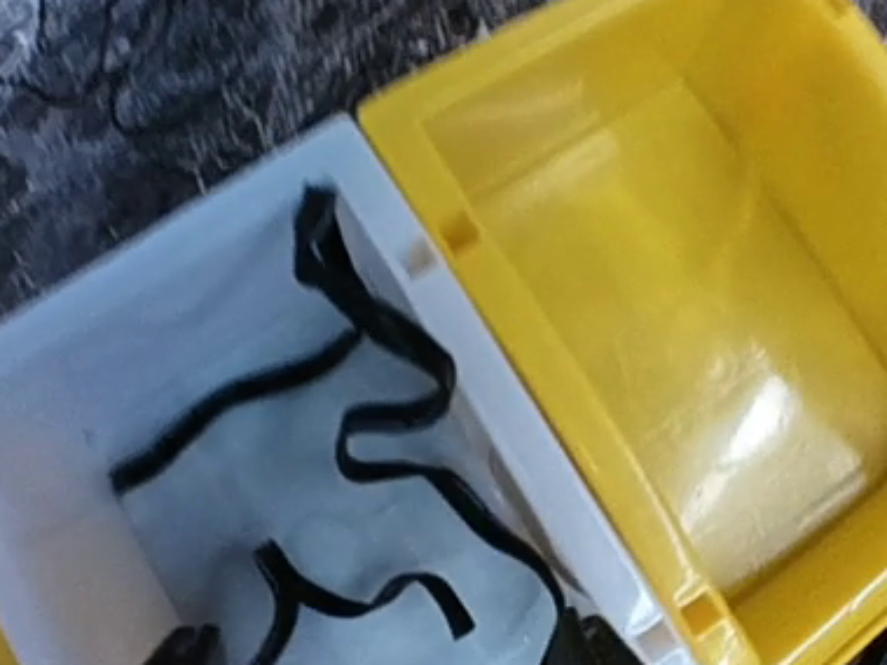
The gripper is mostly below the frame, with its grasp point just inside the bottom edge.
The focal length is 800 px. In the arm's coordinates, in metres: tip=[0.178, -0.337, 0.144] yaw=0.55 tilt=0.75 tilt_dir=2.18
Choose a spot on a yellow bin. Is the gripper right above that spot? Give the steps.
Yellow bin: at (778, 319)
Going straight down, the gripper lands at: (414, 572)
Error right in the picture ≈ 0.111 m
Error up in the picture ≈ 0.067 m
Picture right, in the arm's axes = (cos(yaw), sin(yaw)) = (cos(0.55), sin(0.55)) = (0.853, 0.523)
Picture up, in the arm's axes = (-sin(yaw), cos(yaw)) = (-0.523, 0.853)
Move = error right · picture right + error up · picture up = 0.111 · (0.853, 0.523) + 0.067 · (-0.523, 0.853) = (0.060, 0.115) m
Target = tip + move = (0.178, -0.337) + (0.060, 0.115) = (0.238, -0.222) m
Length of the move = √(0.060² + 0.115²) = 0.130 m
Lined up (within 0.02 m)? 0.130 ≥ 0.02, so no
